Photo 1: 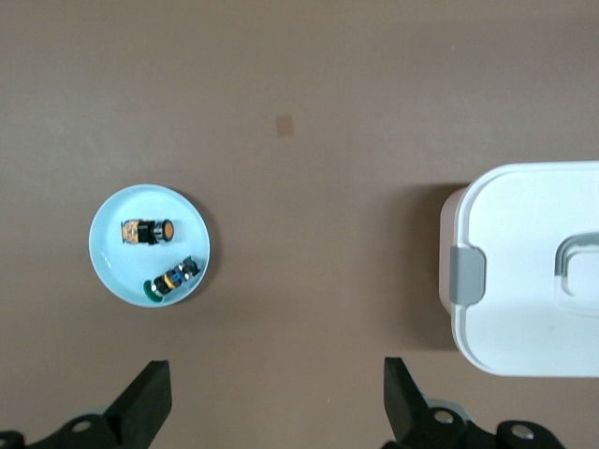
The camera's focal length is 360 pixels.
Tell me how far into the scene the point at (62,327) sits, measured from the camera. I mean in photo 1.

582 mm

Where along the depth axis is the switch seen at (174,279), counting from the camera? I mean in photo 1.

524 mm

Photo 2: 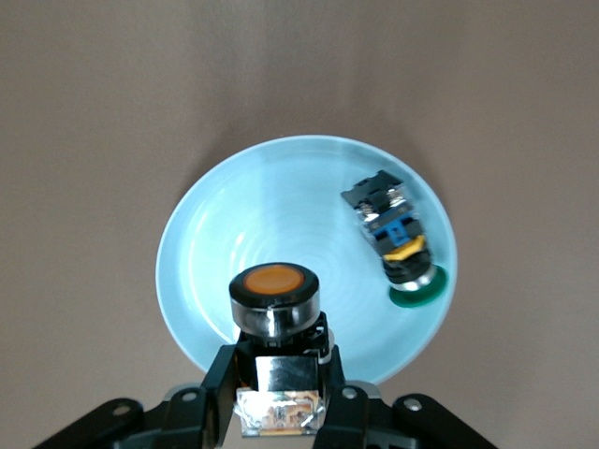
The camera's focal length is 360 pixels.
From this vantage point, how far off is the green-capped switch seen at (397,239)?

194 mm

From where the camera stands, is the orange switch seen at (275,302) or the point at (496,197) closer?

The orange switch seen at (275,302)

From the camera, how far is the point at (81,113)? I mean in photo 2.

197 mm

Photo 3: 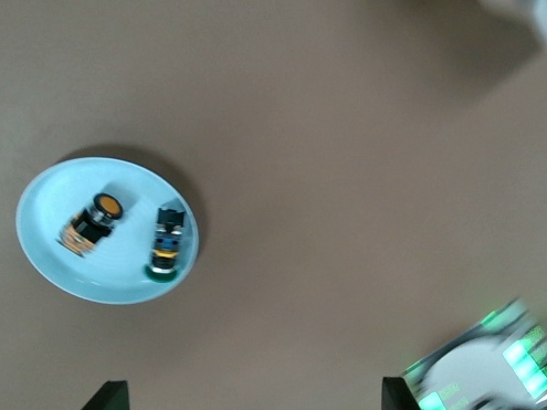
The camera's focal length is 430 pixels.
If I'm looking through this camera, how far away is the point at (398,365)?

638 mm

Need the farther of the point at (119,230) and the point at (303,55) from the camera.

The point at (119,230)

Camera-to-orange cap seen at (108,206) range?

446 mm

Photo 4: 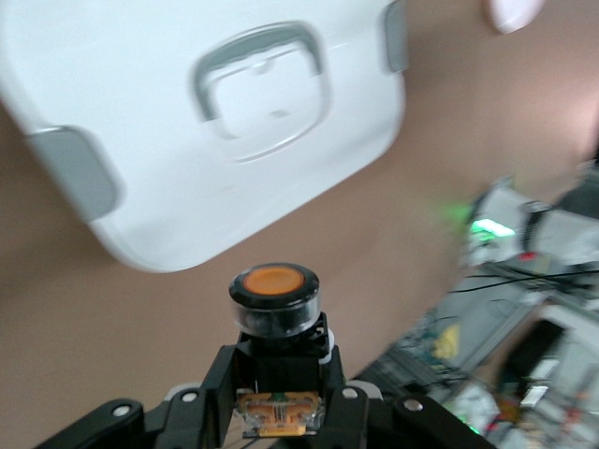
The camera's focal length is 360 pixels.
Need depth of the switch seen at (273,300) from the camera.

132 mm

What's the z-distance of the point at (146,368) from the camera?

517 mm

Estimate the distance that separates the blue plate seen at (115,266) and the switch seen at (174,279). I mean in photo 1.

115 mm

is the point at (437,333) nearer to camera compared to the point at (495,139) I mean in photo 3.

No

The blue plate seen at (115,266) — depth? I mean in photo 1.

565 mm

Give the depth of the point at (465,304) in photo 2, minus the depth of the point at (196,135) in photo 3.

-179 mm

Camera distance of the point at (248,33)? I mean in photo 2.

189 mm

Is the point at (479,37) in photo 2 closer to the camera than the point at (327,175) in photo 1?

Yes

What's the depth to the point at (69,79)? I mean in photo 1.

538 mm

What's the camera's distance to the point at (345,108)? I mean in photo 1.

525 mm

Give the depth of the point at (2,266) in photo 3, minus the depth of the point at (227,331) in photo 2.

242 mm

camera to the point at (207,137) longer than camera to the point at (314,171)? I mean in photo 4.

No

